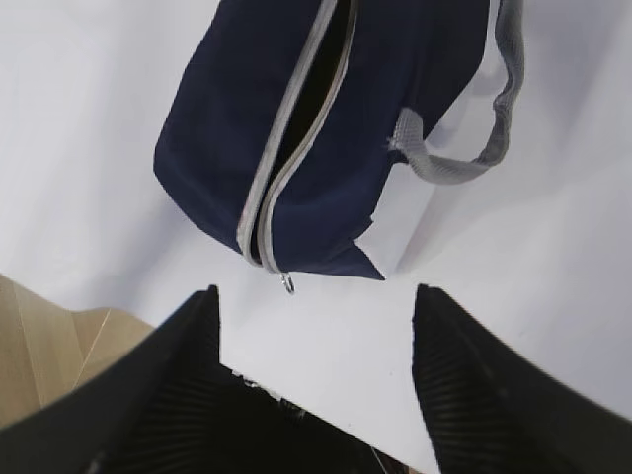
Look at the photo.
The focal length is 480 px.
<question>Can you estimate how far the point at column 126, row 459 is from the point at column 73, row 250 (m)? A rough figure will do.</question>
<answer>0.45m</answer>
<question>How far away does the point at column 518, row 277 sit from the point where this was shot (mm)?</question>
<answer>383mm</answer>
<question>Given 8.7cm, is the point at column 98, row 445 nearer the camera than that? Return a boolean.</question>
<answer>true</answer>
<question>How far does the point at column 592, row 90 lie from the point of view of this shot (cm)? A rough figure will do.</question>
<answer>39cm</answer>
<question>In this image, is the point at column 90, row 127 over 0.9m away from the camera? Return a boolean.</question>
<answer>false</answer>
